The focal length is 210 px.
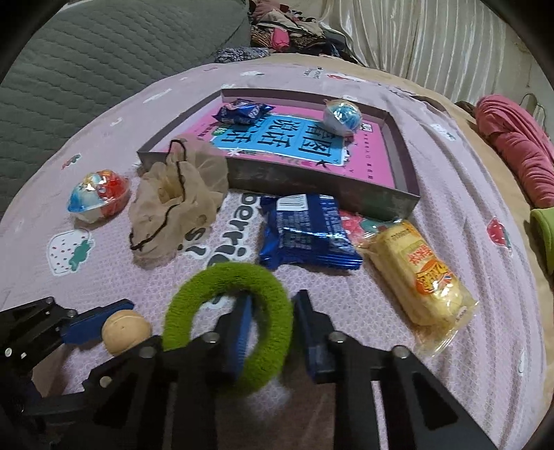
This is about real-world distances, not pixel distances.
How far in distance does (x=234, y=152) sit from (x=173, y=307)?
0.187m

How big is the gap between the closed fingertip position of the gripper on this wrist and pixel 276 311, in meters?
0.028

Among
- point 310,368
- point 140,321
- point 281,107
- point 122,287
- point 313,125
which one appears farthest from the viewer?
point 281,107

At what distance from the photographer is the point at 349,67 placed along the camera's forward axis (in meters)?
0.789

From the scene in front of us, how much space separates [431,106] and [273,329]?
738 mm

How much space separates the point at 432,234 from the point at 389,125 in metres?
0.210

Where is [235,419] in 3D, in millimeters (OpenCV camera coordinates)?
(-21, 92, 81)

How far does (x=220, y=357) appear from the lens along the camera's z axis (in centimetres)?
7.0

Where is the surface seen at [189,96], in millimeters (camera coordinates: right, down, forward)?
(-191, -327, 368)

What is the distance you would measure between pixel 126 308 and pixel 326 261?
0.138 meters

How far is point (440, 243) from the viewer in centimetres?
15.1

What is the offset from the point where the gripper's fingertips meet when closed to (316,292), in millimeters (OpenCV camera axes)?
(25, -5, 1)

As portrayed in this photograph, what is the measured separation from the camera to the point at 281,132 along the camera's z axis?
0.256 meters

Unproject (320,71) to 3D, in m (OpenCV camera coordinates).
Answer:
(0.148, -0.558, 0.522)

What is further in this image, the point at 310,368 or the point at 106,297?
the point at 106,297

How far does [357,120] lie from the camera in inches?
8.39

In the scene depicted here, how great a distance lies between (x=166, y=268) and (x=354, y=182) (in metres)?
0.160

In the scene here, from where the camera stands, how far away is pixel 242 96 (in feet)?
1.050

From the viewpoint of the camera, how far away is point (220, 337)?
78 millimetres

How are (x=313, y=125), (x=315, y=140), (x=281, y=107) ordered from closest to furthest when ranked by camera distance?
(x=315, y=140) → (x=313, y=125) → (x=281, y=107)

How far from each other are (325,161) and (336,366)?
0.206 meters

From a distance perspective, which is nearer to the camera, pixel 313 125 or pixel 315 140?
pixel 315 140

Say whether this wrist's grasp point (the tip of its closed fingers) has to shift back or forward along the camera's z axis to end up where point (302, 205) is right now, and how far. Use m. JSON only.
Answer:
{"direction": "forward", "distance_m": 0.023}

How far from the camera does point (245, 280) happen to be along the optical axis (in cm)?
11.7

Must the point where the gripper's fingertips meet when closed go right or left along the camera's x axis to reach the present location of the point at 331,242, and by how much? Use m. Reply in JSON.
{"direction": "right", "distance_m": 0.034}

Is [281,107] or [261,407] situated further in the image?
[281,107]

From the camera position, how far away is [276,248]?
13.0cm
